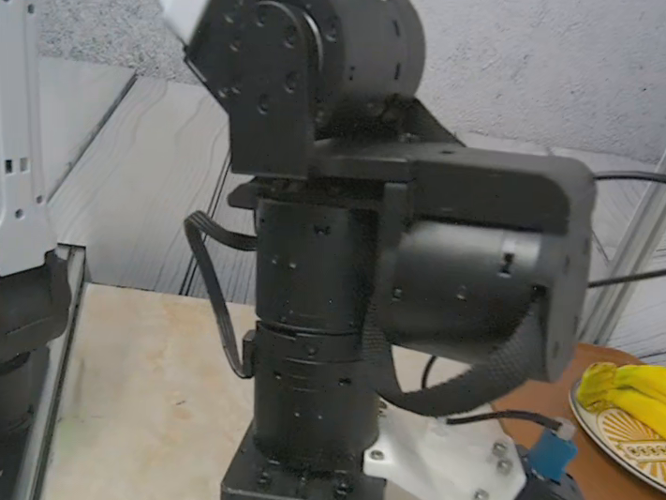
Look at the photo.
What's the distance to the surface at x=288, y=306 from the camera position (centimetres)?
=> Close to 25 centimetres.
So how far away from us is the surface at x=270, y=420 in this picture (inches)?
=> Looks like 10 inches.
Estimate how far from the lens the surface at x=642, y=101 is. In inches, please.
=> Roughly 32 inches.
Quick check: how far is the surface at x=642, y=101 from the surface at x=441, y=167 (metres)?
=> Around 0.70 metres.
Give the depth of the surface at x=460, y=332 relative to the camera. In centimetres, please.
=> Depth: 22 centimetres.
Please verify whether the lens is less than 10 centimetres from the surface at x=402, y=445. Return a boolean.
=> False
